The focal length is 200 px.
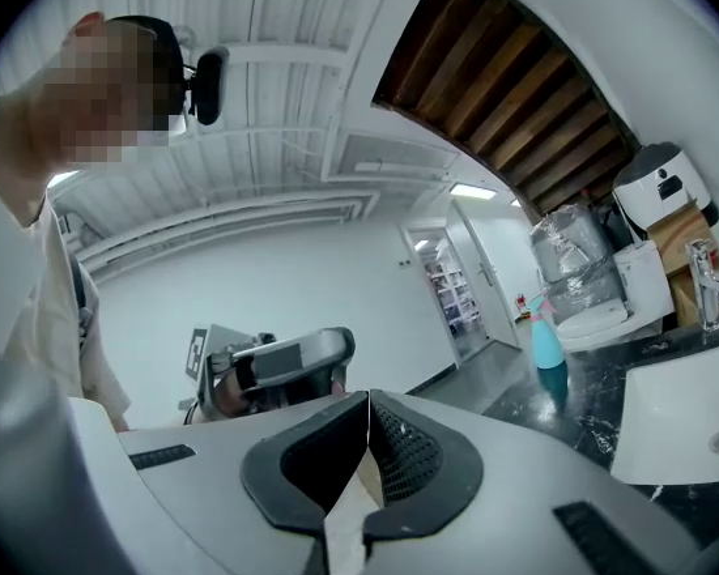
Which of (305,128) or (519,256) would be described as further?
(519,256)

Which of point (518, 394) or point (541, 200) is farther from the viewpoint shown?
point (541, 200)

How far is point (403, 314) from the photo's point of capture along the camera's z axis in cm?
221.6

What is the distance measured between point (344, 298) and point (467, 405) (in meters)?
1.533

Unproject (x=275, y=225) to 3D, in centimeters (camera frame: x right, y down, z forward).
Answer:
(-90.2, -66.6, 198.9)

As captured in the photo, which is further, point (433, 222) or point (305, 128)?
point (433, 222)

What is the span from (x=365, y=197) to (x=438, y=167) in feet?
3.290

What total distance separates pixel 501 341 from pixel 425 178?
2.362 metres

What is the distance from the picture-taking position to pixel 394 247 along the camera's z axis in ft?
8.248

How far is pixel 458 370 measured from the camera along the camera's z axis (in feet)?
7.058

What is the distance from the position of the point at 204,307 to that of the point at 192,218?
84.1 centimetres

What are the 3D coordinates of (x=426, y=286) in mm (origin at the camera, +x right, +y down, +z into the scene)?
(872, -12, 2468)

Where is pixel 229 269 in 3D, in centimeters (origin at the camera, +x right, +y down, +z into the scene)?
(-134.1, -19.0, 184.1)

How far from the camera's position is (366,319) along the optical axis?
2.064 m

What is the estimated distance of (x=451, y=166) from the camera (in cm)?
216.8

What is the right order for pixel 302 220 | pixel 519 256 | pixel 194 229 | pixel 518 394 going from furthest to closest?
pixel 519 256 → pixel 302 220 → pixel 194 229 → pixel 518 394

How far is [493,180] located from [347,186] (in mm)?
2887

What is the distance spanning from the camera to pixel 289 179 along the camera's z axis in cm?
191.2

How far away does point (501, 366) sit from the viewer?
173.2 centimetres

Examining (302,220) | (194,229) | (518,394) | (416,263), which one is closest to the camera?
(518,394)

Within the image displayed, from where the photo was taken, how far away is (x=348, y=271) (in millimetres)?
2201

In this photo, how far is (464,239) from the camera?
2354 millimetres

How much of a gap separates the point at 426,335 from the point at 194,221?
2724mm
